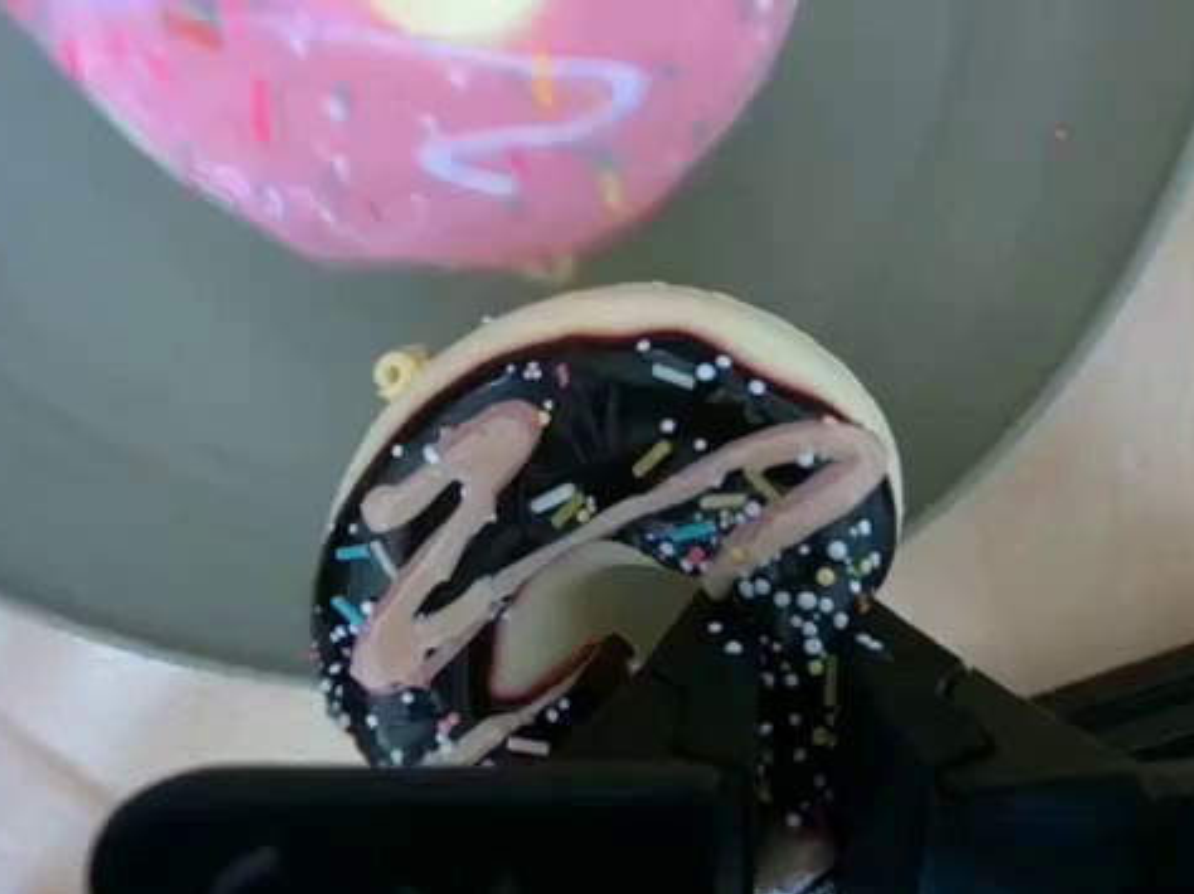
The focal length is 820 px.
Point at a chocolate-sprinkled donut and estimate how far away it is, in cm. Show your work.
Location: (628, 439)
Endpoints: (333, 514), (869, 592)
Size in the image = √((869 - 333)² + (592 - 514)²) = 542 px
Actual size ≈ 6.0 cm
Depth = focal length · actual size / size in the image = 820 · 6.0 / 542 = 9.1 cm
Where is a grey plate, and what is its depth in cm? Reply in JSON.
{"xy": [129, 356], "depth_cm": 11.8}
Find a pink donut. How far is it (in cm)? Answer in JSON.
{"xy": [409, 129], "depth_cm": 10.7}
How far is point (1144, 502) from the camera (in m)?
0.162
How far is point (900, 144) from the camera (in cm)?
11.1
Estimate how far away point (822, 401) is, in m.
0.083
